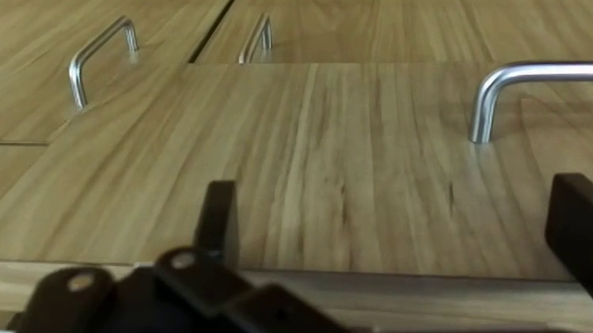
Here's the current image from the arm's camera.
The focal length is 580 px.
Query: If I'm looking through this camera, how far away is the spot at pixel (36, 39)?
Result: ~486 mm.
Query: Can you tell how far the spot at pixel (432, 59) is from the camera?
Result: ~415 mm.
Query: Tell me how far into the scene the spot at pixel (74, 325) sits, measured from the camera.
Result: ~94 mm.
Query: How far from the camera would you say the spot at pixel (65, 319) is?
Result: ~95 mm.
Query: So which is further, the spot at pixel (272, 47) or the spot at pixel (568, 213)?
Result: The spot at pixel (272, 47).
Query: Checking: how far is the spot at pixel (70, 111) from my camera right now?
Result: ~364 mm.
